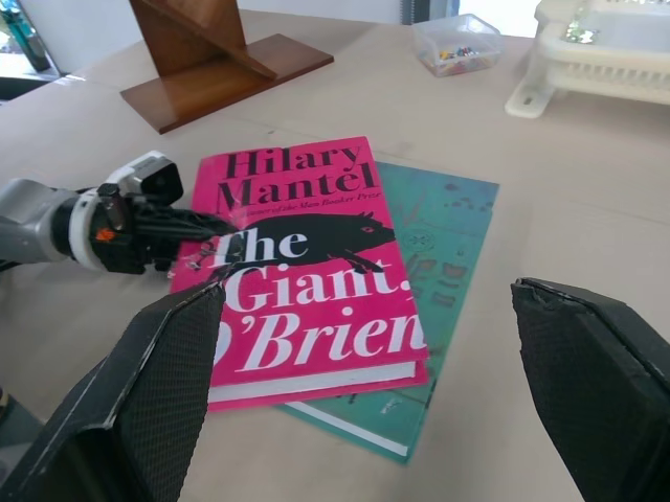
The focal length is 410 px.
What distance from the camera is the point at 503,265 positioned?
0.323 metres

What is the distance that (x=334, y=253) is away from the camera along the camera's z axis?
0.918 ft

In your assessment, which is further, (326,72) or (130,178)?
(326,72)

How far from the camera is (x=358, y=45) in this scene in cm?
64.5

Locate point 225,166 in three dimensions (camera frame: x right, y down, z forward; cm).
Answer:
(-9.4, -7.7, 36.9)

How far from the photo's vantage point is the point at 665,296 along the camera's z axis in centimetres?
28.6

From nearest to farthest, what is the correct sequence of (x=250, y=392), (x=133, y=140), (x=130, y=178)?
(x=250, y=392) < (x=130, y=178) < (x=133, y=140)

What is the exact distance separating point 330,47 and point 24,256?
0.529m

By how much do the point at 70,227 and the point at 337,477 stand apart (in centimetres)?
25.5

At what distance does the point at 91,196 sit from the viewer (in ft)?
1.000

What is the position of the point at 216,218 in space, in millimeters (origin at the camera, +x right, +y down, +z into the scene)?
(-87, -26, 314)

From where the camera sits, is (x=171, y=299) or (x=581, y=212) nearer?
(x=171, y=299)

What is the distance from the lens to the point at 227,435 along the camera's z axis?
26.0 cm

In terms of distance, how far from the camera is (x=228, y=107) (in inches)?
21.86

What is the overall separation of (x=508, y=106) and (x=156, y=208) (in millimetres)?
401

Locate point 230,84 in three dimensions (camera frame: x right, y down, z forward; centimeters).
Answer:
(-14.3, -24.2, 58.6)

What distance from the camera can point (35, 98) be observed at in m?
0.658

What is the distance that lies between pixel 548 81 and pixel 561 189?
0.116 meters

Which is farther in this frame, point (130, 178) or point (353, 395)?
point (130, 178)

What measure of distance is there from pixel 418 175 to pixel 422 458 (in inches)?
9.16

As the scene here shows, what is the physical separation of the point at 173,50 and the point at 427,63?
385 mm

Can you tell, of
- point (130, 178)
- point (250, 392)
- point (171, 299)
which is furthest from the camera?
point (130, 178)

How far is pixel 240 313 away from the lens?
0.255 m
